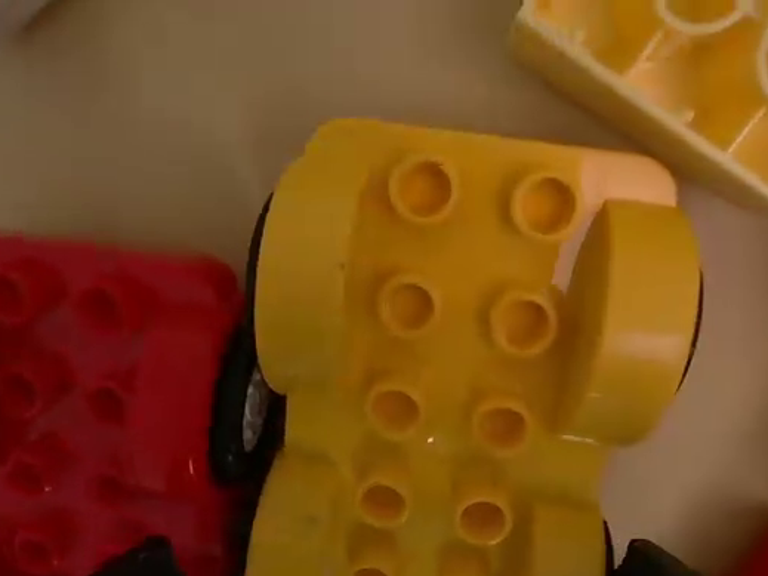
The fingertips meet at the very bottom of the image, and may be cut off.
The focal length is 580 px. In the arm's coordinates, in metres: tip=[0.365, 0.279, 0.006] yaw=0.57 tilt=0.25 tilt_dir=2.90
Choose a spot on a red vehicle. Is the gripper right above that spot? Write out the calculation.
Red vehicle: pixel (86, 385)
Going straight down, the gripper lands at: (395, 570)
Gap right in the picture ≈ -0.047 m
Gap up in the picture ≈ 0.032 m
Picture right, in the arm's axes = (cos(yaw), sin(yaw)) = (cos(0.57), sin(0.57)) = (0.842, 0.540)
Picture up, in the arm's axes = (-sin(yaw), cos(yaw)) = (-0.540, 0.842)
Move = gap right × picture right + gap up × picture up = -0.047 × (0.842, 0.540) + 0.032 × (-0.540, 0.842) = (-0.057, 0.002) m
New position = tip + move = (0.365, 0.279) + (-0.057, 0.002) = (0.308, 0.281) m
Distance to move = √((-0.057)² + 0.002²) = 0.057 m
Lined up (within 0.02 m)? 0.057 ≥ 0.02, so no
